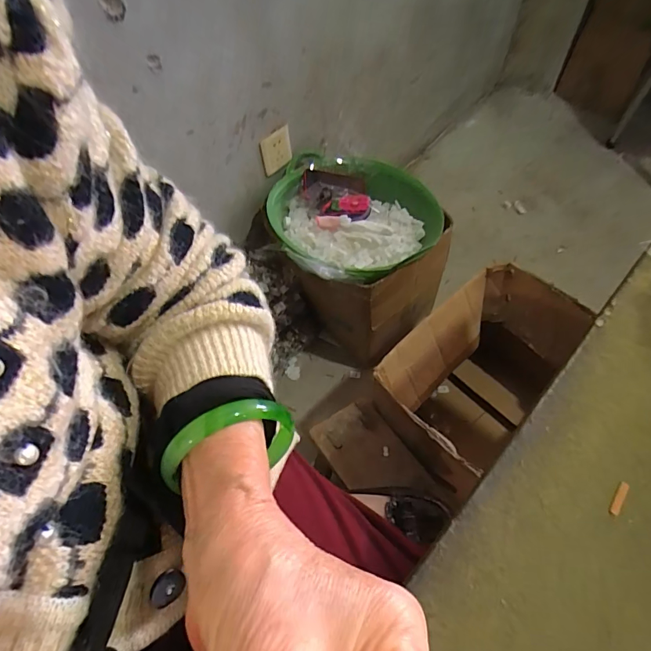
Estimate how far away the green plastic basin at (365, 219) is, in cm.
96.2
